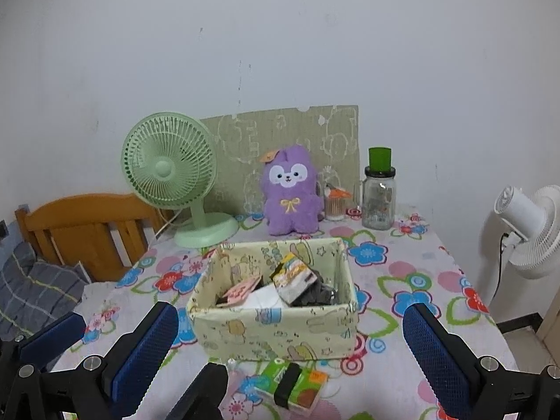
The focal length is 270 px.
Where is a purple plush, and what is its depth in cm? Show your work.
Location: (292, 194)
Edge pixels: (263, 192), (317, 188)
Size in the image = √((317 - 263)² + (192 - 188)²) = 54 px
True size ≈ 13.0 cm
Distance = focal length · true size / size in the image = 270 · 13.0 / 54 = 65.0 cm
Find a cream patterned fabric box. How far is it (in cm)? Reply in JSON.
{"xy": [275, 333], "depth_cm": 29.2}
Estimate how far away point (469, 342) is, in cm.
29.5
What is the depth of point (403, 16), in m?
0.50
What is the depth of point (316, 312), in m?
0.28
